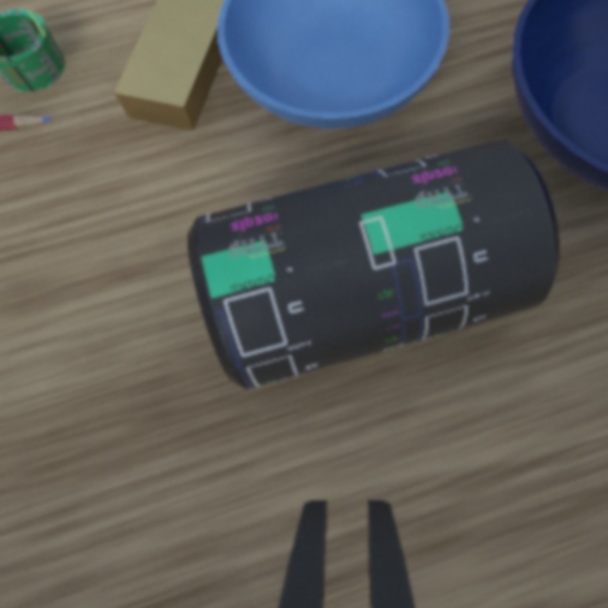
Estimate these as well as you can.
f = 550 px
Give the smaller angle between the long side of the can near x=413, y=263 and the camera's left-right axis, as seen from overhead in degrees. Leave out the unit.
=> 15
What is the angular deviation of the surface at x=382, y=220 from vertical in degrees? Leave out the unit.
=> 90
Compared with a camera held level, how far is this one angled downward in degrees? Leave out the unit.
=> 69
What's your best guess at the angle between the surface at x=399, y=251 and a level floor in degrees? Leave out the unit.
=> 20
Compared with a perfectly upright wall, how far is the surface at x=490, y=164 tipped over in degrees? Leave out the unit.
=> 70
